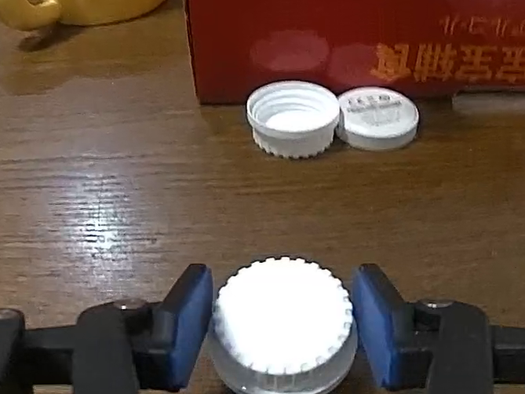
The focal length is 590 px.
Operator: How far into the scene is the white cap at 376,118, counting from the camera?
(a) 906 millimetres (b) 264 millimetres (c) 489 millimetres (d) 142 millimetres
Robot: (b) 264 millimetres
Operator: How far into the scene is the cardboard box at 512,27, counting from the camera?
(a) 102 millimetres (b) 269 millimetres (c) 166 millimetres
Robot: (b) 269 millimetres
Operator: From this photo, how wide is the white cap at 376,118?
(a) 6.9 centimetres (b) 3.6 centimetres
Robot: (b) 3.6 centimetres
